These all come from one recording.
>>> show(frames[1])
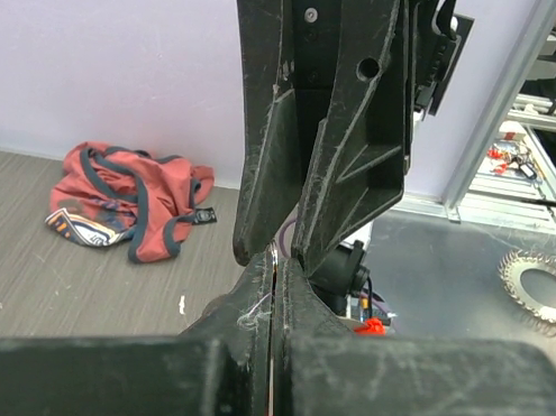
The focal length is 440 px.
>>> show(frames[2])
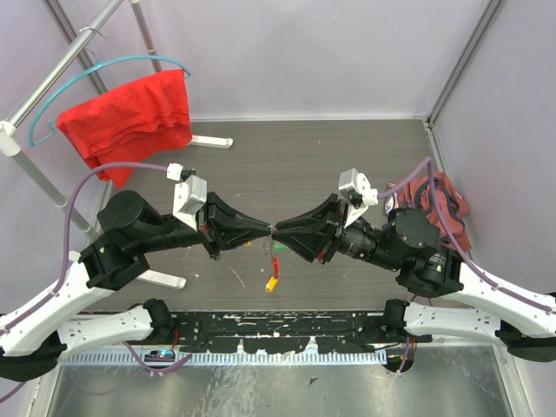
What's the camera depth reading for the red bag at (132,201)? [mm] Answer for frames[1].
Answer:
The depth is 731 mm.
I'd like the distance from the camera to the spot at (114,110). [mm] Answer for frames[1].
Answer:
About 828 mm from the camera.
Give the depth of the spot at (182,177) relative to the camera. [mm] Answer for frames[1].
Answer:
It's 752 mm away.
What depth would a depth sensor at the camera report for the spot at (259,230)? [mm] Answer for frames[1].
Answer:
Around 167 mm.
